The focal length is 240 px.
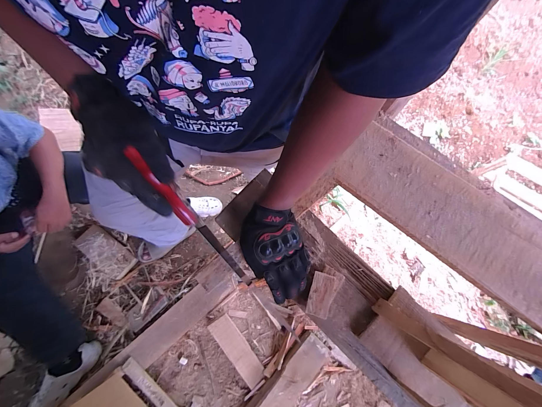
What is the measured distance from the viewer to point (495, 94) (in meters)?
1.878

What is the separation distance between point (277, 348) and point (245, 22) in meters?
1.131

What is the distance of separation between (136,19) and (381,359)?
560 millimetres

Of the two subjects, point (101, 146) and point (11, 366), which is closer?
point (101, 146)

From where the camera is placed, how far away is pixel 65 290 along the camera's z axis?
107.2cm

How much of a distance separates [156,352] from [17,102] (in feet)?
4.329

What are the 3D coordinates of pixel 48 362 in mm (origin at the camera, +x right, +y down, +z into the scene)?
(-846, 604, 896)

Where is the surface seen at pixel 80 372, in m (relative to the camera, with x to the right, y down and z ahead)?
(-0.775, 0.685, 0.958)

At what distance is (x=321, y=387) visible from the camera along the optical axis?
1.017 m

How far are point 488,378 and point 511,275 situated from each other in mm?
322

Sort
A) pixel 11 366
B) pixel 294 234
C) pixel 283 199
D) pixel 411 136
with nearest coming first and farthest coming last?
1. pixel 283 199
2. pixel 294 234
3. pixel 411 136
4. pixel 11 366

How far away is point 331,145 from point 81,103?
0.306 meters

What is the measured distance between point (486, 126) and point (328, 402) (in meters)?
2.130

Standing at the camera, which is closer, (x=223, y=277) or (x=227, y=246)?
(x=223, y=277)

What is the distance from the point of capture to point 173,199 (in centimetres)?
31.8

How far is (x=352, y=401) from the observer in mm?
994

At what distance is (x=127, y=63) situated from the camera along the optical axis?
0.221 m

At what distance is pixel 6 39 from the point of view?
1.108 meters

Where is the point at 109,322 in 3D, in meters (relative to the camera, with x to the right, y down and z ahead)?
(-0.707, 0.524, 1.036)

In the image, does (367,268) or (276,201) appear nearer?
(276,201)

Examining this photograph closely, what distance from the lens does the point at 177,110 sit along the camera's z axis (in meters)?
0.292

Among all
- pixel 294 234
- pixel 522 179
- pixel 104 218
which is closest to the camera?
pixel 294 234

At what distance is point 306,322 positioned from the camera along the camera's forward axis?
3.392ft
